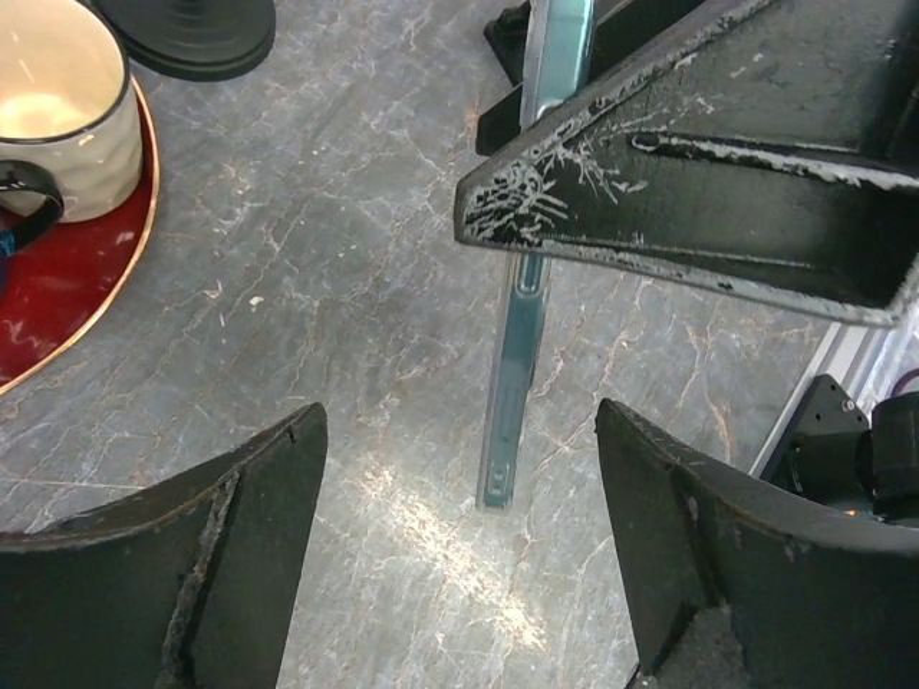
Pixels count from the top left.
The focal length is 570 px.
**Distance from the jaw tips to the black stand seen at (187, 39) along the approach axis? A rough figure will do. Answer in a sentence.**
Along where the gripper points, the separation between its tips and the black stand seen at (187, 39) is 12 inches.

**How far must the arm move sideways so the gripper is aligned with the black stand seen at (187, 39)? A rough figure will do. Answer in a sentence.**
The lateral move that lines the hand up with the black stand seen at (187, 39) is 7 inches left.

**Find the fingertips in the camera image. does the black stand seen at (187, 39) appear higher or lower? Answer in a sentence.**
The black stand seen at (187, 39) is higher in the camera image.

